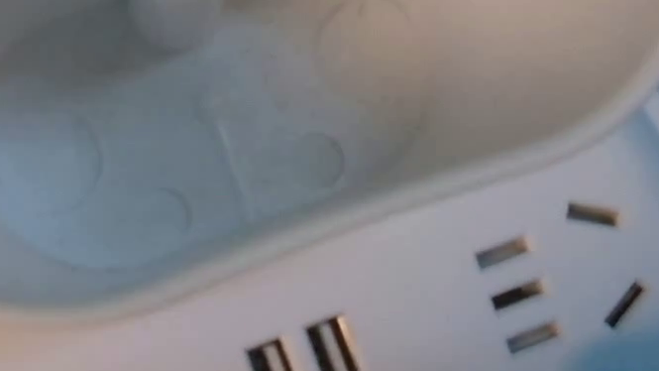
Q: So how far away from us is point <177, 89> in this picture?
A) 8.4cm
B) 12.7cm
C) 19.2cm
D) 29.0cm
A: B
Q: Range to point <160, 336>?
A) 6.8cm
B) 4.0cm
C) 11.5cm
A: C
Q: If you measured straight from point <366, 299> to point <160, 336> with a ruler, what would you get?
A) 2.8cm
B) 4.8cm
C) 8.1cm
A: A
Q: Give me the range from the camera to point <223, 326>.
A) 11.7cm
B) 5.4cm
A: A
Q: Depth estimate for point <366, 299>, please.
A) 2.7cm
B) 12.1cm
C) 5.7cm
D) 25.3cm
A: B
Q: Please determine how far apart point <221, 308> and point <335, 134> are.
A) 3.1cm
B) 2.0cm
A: A
